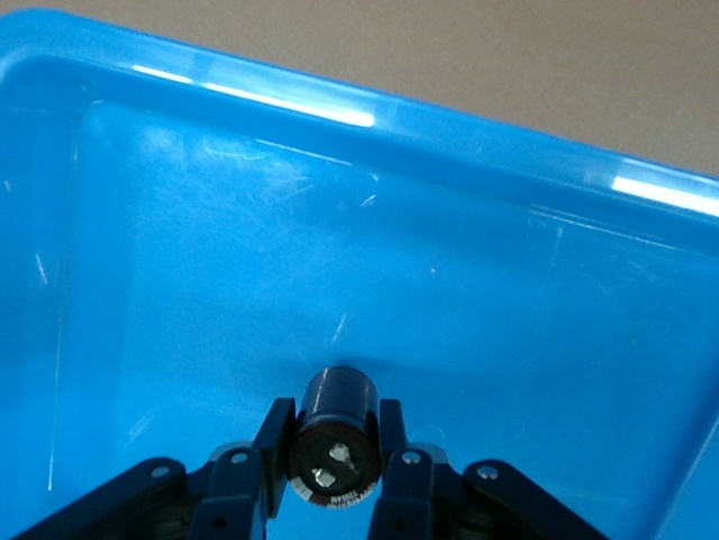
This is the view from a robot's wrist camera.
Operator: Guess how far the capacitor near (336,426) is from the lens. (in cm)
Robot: 13.5 cm, roughly.
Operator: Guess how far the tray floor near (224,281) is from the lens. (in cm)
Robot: 18.3 cm, roughly.
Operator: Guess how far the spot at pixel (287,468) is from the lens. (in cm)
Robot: 13.8 cm, roughly.
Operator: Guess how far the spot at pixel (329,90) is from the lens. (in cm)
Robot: 13.6 cm, roughly.
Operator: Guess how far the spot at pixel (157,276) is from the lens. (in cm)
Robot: 18.4 cm, roughly.
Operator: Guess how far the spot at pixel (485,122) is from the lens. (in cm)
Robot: 13.4 cm, roughly.
